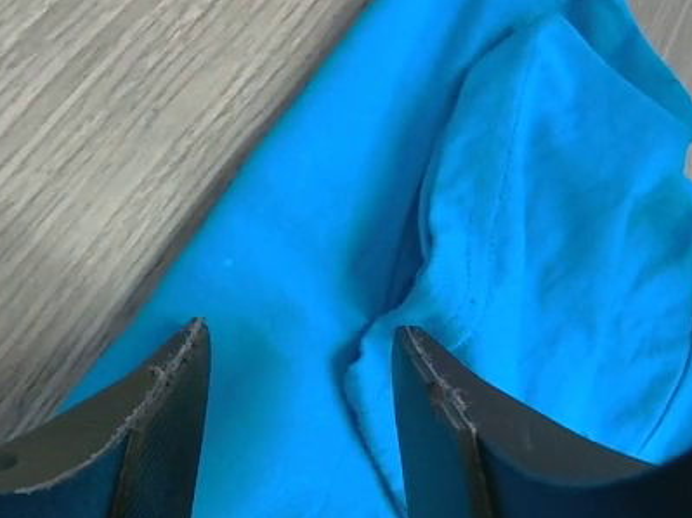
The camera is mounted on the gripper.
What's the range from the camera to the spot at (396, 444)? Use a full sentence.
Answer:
From the lens, the spot at (396, 444) is about 18.5 centimeters away.
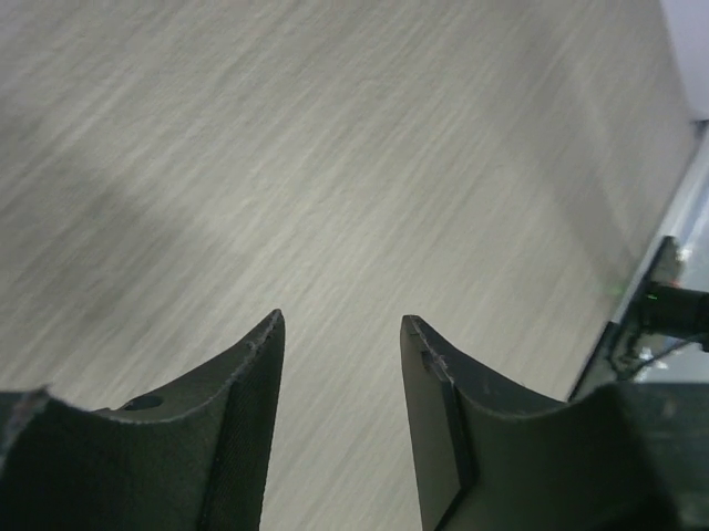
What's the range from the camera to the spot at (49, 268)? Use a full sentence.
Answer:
From the lens, the spot at (49, 268) is about 20.2 centimeters away.
